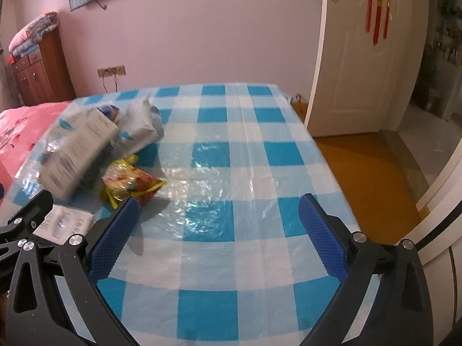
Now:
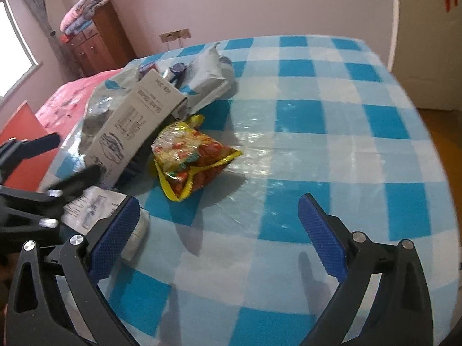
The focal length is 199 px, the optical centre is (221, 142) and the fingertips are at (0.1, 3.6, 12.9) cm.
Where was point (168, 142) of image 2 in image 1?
[114, 175]
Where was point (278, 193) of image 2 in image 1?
[194, 210]
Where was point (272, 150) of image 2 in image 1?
[189, 180]
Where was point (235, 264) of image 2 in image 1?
[169, 260]
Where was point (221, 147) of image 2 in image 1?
[151, 178]
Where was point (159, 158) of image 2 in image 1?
[109, 186]
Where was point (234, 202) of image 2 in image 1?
[163, 217]
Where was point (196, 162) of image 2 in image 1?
[135, 189]
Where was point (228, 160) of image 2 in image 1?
[157, 187]
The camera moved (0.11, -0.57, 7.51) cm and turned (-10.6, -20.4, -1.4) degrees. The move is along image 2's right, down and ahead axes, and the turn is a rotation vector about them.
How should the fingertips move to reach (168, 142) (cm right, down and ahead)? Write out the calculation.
Same point in image 1: (114, 175)
Lens distortion: too large to triangulate
Depth ≈ 17.8 cm
Right of the camera = (x − centre x) × depth ÷ focal length = (168 − 221) × 17.8 ÷ 199 = -4.7 cm
Down from the camera = (y − centre y) × depth ÷ focal length = (142 − 142) × 17.8 ÷ 199 = 0.0 cm
From the fingertips = (right, down, depth) − fingertips = (-4.7, 0.0, 17.8) − (0.1, 3.6, 12.9) = (-4.8, -3.6, 4.9) cm
Would closing now pinch that exact spot? no
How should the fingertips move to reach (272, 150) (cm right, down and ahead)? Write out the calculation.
Same point in image 1: (189, 180)
Lens distortion: too large to triangulate
Depth ≈ 19.4 cm
Right of the camera = (x − centre x) × depth ÷ focal length = (272 − 221) × 19.4 ÷ 199 = 5.0 cm
Down from the camera = (y − centre y) × depth ÷ focal length = (150 − 142) × 19.4 ÷ 199 = 0.8 cm
From the fingertips = (right, down, depth) − fingertips = (5.0, 0.8, 19.4) − (0.1, 3.6, 12.9) = (4.9, -2.8, 6.5) cm
Would closing now pinch that exact spot? no
